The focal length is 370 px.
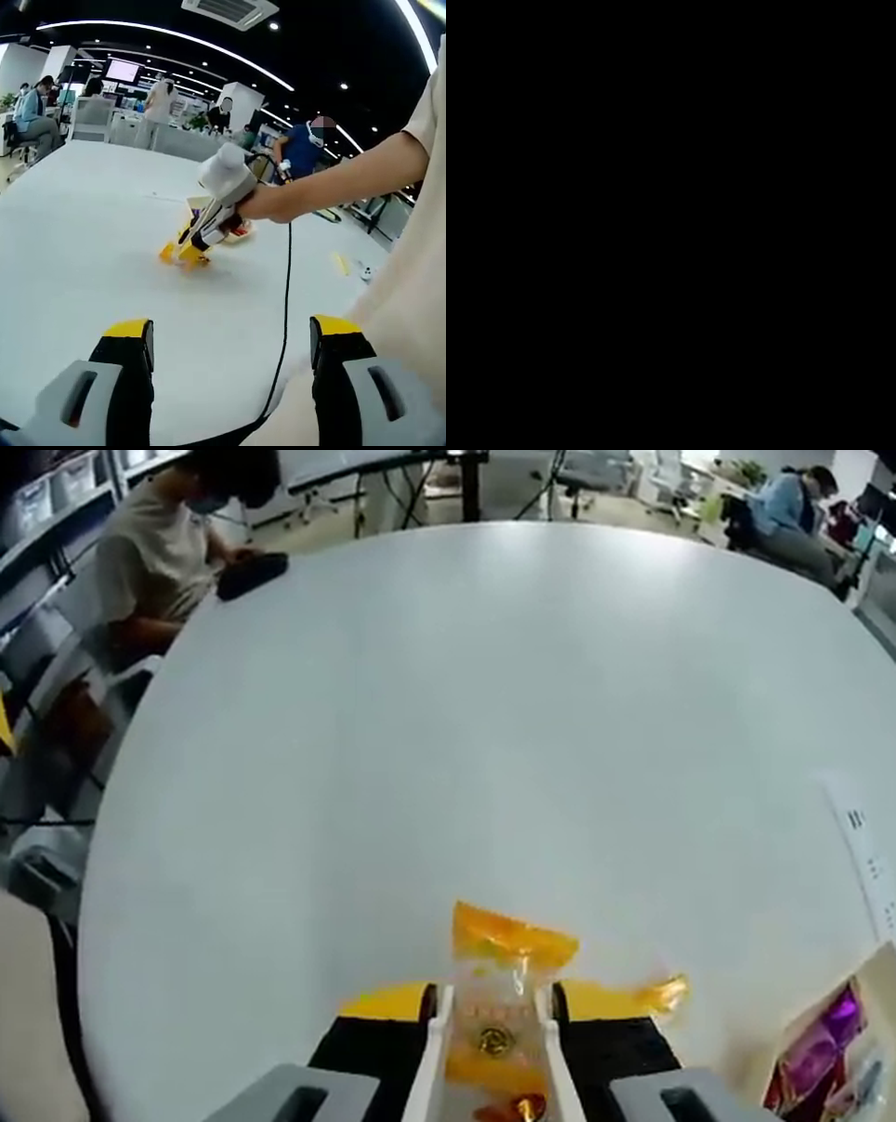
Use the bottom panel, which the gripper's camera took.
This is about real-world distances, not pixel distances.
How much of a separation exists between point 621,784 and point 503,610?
7.11 inches

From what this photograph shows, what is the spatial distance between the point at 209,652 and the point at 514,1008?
0.39 metres

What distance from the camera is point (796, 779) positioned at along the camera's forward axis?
17.6cm

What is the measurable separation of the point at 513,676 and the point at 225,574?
403 mm

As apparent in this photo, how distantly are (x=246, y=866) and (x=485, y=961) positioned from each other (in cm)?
13.7

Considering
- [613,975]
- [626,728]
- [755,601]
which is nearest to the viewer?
[613,975]

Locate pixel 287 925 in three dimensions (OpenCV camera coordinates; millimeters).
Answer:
(-80, 66, 162)

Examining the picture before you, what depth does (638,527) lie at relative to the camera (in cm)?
232.3

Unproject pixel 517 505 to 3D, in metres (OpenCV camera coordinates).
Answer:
(0.341, -1.668, 1.735)

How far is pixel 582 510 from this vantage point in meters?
2.48

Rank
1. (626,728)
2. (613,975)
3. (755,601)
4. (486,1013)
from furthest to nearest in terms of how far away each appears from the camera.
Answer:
(755,601) > (626,728) > (613,975) > (486,1013)

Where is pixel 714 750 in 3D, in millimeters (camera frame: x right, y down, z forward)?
(167, -25, 193)

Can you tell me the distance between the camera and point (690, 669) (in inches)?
9.28

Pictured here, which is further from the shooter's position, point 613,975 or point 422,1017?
point 613,975

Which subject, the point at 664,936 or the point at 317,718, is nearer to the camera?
the point at 664,936

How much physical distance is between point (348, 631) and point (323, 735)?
0.372 ft

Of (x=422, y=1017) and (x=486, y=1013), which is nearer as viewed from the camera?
(x=422, y=1017)

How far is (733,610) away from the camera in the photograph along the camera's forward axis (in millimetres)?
290

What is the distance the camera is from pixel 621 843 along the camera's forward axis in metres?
0.17

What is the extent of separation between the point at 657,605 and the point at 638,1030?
14.09 inches

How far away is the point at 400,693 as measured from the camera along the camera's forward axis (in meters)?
0.24

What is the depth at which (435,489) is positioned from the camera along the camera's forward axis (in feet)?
9.62

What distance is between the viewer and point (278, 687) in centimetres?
25.5
